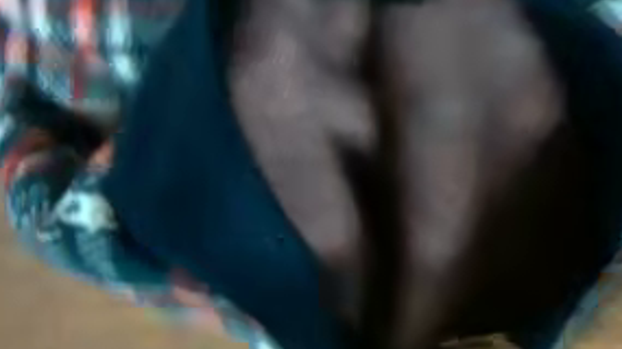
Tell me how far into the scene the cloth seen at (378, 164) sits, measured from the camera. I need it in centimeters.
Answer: Its depth is about 17.4cm.
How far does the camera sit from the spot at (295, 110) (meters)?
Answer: About 0.173m from the camera.
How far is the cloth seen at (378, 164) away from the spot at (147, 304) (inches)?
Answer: It's about 4.2in.
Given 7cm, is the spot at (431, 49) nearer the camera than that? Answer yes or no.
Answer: no
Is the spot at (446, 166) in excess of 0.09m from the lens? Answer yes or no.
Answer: yes
